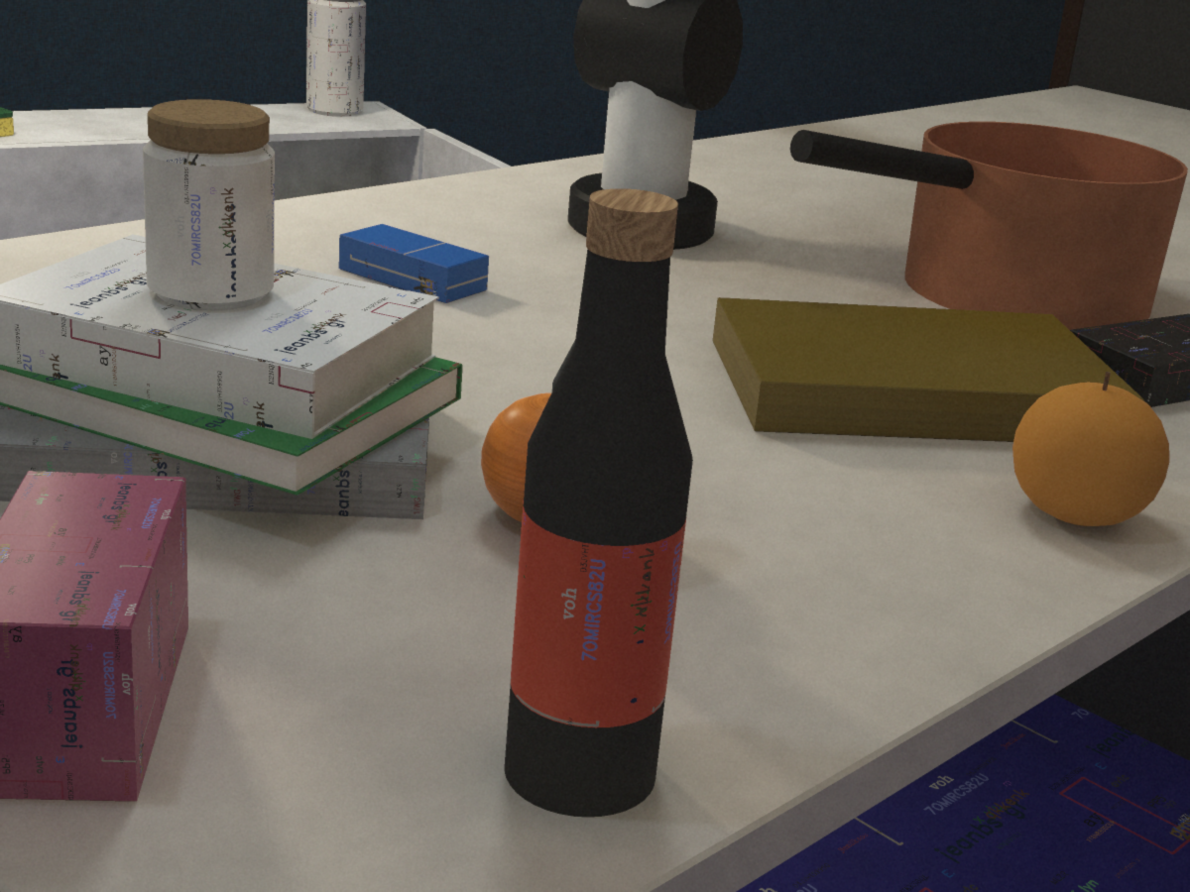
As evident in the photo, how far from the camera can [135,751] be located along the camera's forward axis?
587 millimetres

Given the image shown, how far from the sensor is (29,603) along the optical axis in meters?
0.58

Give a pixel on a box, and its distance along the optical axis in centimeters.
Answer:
[414, 262], 115.7 centimeters

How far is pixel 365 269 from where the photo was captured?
118.7cm

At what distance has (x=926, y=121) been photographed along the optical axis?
191.4 cm

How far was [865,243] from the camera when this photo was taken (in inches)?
54.83

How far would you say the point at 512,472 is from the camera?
801 millimetres

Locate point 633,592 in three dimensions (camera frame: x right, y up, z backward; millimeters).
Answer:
(14, -52, -575)

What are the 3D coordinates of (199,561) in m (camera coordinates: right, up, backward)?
(-0.188, -0.055, -0.770)

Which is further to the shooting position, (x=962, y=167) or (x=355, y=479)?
(x=962, y=167)

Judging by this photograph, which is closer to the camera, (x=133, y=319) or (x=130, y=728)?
(x=130, y=728)

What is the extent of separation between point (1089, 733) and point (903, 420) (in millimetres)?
1572

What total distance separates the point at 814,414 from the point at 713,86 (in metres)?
0.42

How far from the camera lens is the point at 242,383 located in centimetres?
78.7

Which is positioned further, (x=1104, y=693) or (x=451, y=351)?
(x=1104, y=693)

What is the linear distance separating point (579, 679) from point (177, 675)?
0.631 feet

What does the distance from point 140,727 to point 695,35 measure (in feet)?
2.69

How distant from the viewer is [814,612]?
0.78 metres
